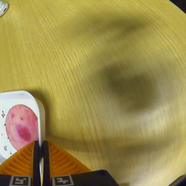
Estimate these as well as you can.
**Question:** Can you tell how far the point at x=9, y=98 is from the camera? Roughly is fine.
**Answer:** 7 inches

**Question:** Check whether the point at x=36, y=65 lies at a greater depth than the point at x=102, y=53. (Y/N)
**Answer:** Y

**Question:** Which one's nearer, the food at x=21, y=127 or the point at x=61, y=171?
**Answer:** the point at x=61, y=171

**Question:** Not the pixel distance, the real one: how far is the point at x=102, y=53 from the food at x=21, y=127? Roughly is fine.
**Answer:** 6 inches

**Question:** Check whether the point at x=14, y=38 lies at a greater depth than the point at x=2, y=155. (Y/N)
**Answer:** Y

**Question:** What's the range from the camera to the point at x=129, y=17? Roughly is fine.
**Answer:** 6 inches

